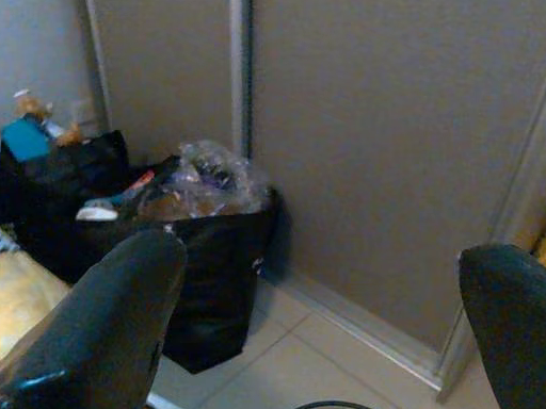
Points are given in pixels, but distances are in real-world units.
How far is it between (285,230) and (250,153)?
0.21 m

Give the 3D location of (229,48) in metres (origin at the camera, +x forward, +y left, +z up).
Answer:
(0.916, 0.090, 0.325)

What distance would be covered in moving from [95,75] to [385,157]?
882mm

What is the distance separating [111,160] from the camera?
1075mm

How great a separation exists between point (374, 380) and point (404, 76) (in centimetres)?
63.2

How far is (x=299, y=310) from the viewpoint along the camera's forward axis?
110.3cm

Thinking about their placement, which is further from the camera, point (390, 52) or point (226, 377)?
point (226, 377)

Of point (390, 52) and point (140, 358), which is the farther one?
point (390, 52)

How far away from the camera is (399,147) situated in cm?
79.5

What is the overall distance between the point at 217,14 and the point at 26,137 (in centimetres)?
53.0

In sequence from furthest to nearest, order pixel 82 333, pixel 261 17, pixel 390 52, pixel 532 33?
pixel 261 17 → pixel 390 52 → pixel 532 33 → pixel 82 333

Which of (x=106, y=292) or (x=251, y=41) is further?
(x=251, y=41)

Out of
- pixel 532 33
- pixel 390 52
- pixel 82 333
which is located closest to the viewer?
pixel 82 333

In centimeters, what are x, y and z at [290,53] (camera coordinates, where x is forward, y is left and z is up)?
(86.7, -3.5, 29.8)

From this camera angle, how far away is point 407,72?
0.73 metres

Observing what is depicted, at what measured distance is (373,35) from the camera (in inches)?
29.22

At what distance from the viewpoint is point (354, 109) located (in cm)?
82.5

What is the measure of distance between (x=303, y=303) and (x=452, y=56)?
690 mm

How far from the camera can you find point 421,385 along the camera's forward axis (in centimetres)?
92.3

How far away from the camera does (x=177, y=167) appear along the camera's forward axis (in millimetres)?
970

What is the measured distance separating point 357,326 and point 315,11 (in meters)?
0.70

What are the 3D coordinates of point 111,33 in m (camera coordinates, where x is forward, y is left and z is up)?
(1.149, 0.418, 0.444)

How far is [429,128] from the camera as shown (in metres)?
0.74
